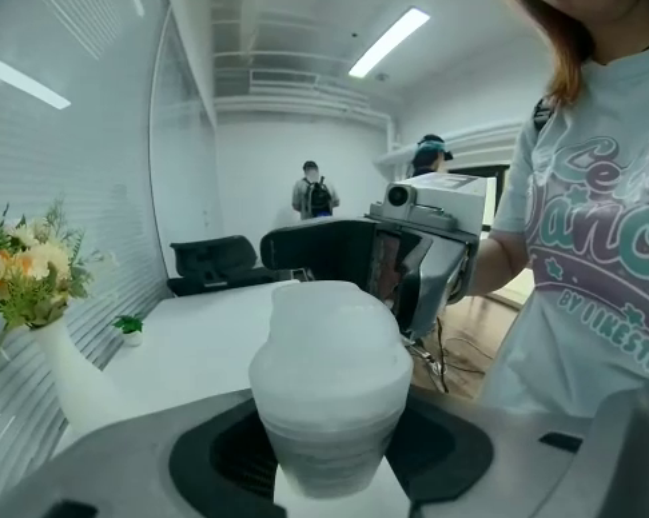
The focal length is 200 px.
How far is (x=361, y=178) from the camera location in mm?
3545

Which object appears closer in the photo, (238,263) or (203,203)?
(238,263)

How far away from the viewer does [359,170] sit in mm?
3506

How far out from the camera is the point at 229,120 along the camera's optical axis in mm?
2578

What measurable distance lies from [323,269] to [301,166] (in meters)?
3.328

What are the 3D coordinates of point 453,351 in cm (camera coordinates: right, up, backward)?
(108.9, -75.4, -140.7)

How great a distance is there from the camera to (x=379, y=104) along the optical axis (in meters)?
3.043

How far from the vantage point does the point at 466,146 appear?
225.4cm

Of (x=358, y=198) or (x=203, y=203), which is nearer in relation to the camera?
(x=203, y=203)

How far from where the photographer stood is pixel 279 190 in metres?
3.036

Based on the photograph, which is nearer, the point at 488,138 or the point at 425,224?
the point at 425,224

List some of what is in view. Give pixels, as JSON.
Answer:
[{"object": "tiny potted plant", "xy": [130, 329]}, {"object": "cotton swab container", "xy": [330, 382]}, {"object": "standing person", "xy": [315, 191]}]

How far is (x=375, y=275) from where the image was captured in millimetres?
166

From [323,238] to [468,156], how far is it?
333.9 centimetres

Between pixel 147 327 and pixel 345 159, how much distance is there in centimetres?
358.4

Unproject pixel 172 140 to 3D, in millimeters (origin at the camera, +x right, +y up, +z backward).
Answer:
(-889, 729, -971)

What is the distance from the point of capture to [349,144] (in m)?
3.342

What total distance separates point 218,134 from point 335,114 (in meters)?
1.824
